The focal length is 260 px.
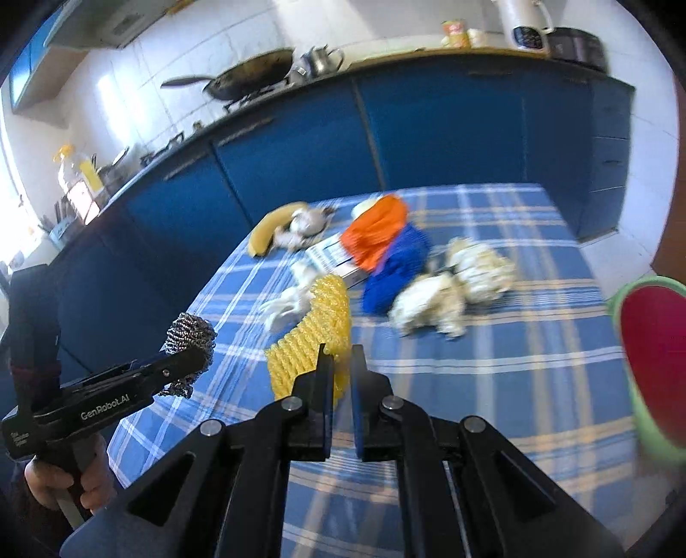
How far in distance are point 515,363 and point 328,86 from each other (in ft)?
2.06

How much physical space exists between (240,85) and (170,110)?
56.5 cm

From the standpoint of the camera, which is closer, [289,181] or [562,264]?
[562,264]

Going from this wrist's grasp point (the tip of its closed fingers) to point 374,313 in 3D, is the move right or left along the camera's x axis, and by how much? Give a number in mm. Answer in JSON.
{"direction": "right", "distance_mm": 29}

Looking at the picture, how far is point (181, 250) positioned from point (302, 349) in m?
0.78

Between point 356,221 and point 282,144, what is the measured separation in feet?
1.33

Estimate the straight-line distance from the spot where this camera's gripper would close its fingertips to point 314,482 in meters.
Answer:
0.11

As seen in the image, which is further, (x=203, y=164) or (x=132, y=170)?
(x=132, y=170)

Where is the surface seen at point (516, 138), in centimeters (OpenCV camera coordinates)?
(50.9, -42.4, 55.6)

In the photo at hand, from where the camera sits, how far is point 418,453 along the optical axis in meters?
0.06

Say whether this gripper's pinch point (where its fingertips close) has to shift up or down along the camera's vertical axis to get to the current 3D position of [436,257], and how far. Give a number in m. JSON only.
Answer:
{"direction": "up", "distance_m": 0.062}

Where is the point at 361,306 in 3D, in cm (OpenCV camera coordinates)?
(1.9, 2.1, 25.1)

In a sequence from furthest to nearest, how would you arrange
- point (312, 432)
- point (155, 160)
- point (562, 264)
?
point (155, 160)
point (562, 264)
point (312, 432)

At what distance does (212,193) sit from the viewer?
62.8 centimetres

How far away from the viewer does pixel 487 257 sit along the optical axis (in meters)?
0.20

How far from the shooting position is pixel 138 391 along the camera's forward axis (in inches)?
4.18

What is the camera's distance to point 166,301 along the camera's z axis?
86.2cm

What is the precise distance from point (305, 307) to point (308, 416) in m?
0.18

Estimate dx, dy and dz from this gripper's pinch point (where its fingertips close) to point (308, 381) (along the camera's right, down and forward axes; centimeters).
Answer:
(-1.4, 0.0, -3.6)

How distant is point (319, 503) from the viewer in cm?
13.9

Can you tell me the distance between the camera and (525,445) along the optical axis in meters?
0.12

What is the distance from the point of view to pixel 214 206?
65.4 centimetres

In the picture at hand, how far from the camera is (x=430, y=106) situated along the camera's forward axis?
0.52m

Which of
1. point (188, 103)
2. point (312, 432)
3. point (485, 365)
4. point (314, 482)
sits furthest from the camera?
point (188, 103)

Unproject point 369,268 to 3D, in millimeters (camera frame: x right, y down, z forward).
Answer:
(29, -17, 270)

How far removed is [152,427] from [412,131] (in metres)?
0.77

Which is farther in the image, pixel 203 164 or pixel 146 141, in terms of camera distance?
pixel 146 141
